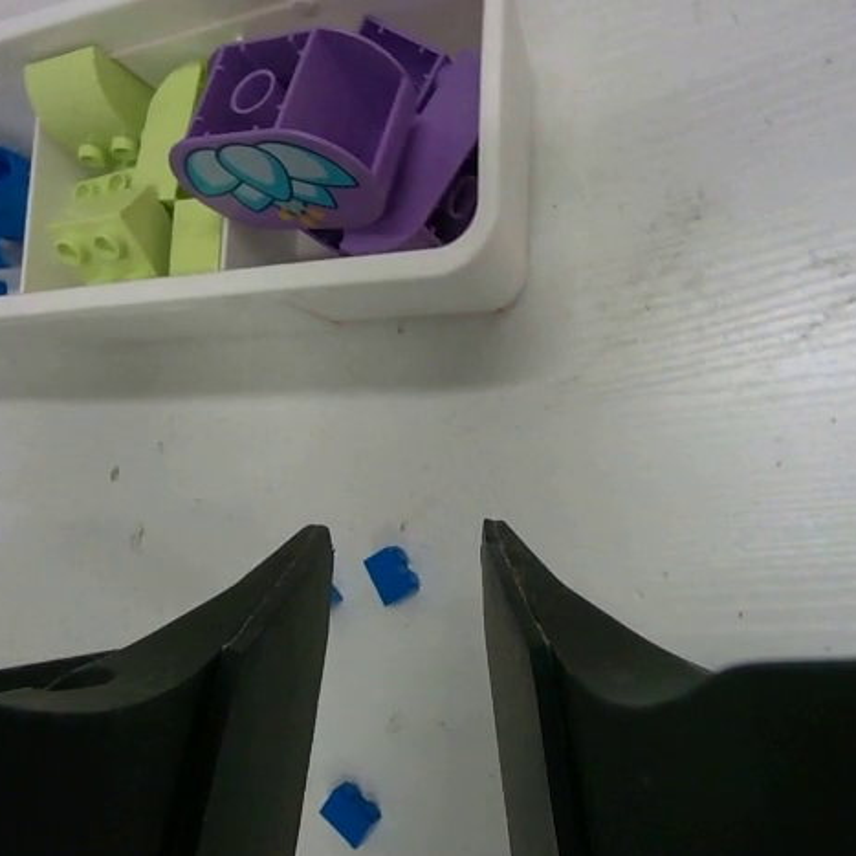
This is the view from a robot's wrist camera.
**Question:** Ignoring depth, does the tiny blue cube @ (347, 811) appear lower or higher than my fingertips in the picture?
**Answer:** lower

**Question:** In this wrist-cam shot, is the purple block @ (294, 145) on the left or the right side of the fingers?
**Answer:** left

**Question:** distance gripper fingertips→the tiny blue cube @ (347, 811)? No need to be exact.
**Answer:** about 12 cm

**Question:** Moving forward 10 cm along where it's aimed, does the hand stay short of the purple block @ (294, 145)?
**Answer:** no

